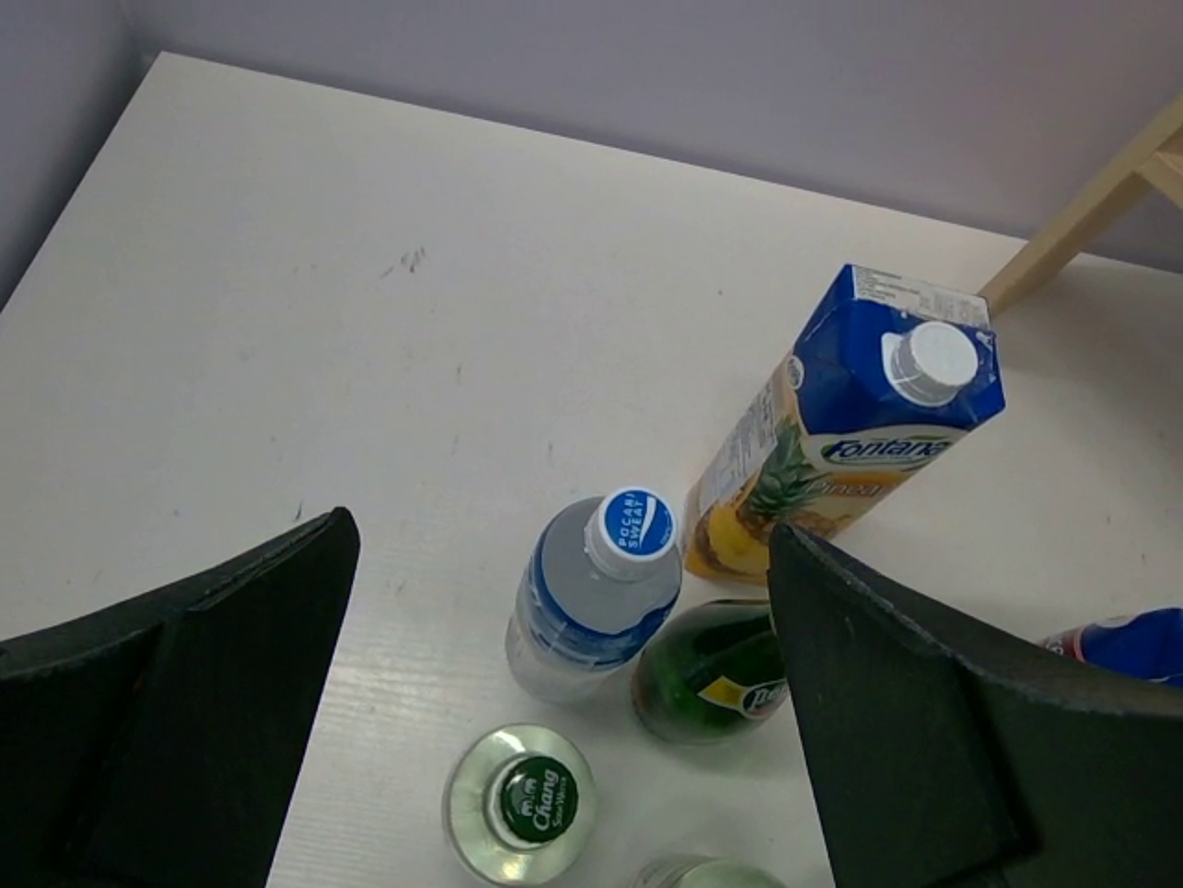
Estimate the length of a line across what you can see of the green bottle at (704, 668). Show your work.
Real size ~ 6.5 cm
Edge pixels: (690, 610), (722, 740)
Apparent size = sqrt((722 - 690)**2 + (740 - 610)**2) = 134 px
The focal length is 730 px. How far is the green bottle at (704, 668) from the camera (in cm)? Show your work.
Distance = focal length * real size / apparent size = 730 * 6.5 / 134 = 35.4 cm
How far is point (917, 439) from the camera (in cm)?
30.2
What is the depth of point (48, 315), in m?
0.473
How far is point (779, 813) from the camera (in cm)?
41.3
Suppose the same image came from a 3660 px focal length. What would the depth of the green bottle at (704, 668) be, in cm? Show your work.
Distance = focal length * real size / apparent size = 3660 * 6.5 / 134 = 177.5 cm
